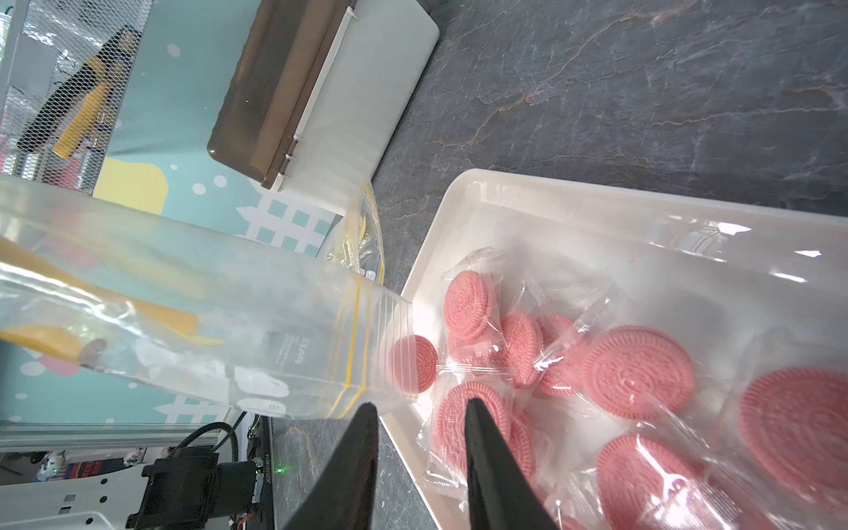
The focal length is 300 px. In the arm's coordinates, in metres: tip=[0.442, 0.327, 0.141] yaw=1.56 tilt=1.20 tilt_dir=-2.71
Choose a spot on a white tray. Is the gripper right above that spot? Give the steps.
White tray: pixel (722, 269)
Where the gripper would land: (579, 436)
Gap right in the picture ~ 0.084 m
Gap up in the picture ~ 0.063 m
Picture right, in the arm's axes = (cos(yaw), sin(yaw)) = (cos(1.56), sin(1.56)) = (0.011, 1.000)
Picture up, in the arm's axes = (-sin(yaw), cos(yaw)) = (-1.000, 0.011)
Move = gap right * picture right + gap up * picture up = 0.084 * (0.011, 1.000) + 0.063 * (-1.000, 0.011) = (-0.062, 0.085) m
Goal = tip + move = (0.442, 0.327) + (-0.062, 0.085) = (0.380, 0.412) m
Distance to move = sqrt((-0.062)**2 + 0.085**2) = 0.105 m
Lined up (within 0.02 m)? 0.105 >= 0.02, so no
